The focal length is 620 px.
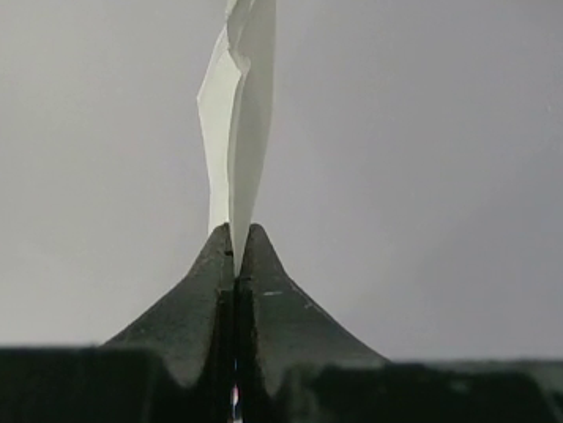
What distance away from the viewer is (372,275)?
28.47 inches

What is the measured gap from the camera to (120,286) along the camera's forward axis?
777mm

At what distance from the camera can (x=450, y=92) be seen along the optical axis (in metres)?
0.706

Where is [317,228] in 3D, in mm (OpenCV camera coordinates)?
(42, 18, 735)

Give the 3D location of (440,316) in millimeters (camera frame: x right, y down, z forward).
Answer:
(176, 115, 710)

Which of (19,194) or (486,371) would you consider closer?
(486,371)

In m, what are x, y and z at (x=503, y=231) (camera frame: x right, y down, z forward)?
(0.244, 0.021, 0.697)

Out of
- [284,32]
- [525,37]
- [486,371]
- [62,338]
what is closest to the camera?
[486,371]

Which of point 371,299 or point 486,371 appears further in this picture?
point 371,299

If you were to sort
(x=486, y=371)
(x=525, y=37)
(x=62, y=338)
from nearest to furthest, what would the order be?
(x=486, y=371) → (x=525, y=37) → (x=62, y=338)

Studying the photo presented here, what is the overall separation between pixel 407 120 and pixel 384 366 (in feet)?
2.311

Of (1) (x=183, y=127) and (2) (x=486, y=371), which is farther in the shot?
(1) (x=183, y=127)

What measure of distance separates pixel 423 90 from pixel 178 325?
0.668 m

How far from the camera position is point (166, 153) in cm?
76.5

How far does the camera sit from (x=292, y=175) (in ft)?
2.432

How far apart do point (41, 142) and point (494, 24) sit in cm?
58.0

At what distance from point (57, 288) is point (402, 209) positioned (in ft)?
1.460

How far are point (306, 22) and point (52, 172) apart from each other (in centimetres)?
38.0

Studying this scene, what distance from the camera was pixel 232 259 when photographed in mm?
119

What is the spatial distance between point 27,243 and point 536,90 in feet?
2.134

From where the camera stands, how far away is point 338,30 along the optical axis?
0.730 metres

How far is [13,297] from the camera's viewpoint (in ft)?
2.633

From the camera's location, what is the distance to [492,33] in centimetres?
69.7
